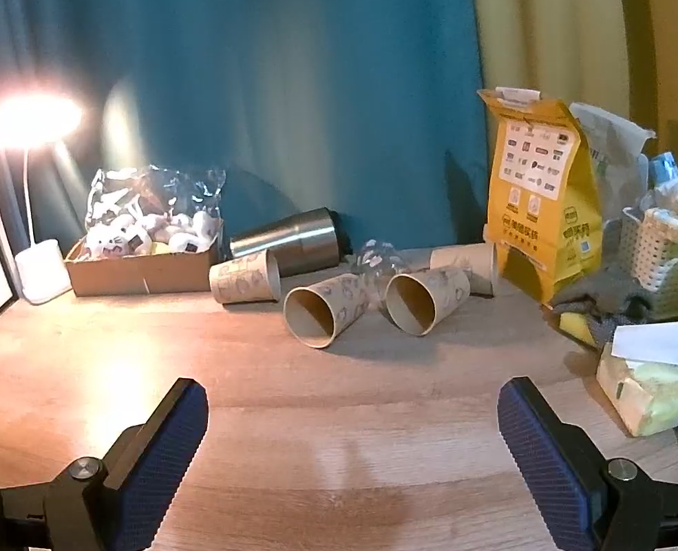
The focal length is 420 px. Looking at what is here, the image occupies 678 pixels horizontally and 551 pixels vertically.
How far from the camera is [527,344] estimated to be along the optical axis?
0.432 meters

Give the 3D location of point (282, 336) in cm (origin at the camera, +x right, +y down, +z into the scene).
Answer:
(-6.6, 7.1, 49.3)

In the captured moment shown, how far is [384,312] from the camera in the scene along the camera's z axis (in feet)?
1.715

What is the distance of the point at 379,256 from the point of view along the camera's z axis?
531 millimetres

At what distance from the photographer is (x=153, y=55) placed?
0.537m

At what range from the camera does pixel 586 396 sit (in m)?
0.343

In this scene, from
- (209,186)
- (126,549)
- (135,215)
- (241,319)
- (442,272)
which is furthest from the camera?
(209,186)

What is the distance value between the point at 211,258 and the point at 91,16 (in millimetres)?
442

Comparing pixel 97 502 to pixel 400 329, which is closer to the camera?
pixel 97 502

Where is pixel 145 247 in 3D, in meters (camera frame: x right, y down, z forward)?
(-0.287, -0.040, 0.583)

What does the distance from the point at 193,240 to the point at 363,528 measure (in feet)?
1.579

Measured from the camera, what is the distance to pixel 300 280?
2.027 ft

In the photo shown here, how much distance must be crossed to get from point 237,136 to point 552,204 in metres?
0.461

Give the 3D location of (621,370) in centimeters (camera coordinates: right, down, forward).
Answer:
(24.5, 8.5, 30.5)

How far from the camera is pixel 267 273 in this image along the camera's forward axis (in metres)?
0.530

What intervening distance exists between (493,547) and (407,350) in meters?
0.245

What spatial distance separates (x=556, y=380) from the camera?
0.371m

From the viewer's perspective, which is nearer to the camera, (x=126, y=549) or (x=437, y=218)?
(x=126, y=549)

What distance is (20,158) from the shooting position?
54.9cm

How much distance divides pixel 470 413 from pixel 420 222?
0.386 metres

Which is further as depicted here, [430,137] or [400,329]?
[430,137]

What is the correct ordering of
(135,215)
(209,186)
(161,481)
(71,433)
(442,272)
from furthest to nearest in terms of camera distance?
(209,186)
(135,215)
(442,272)
(71,433)
(161,481)

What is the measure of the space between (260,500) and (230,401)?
12.5 centimetres
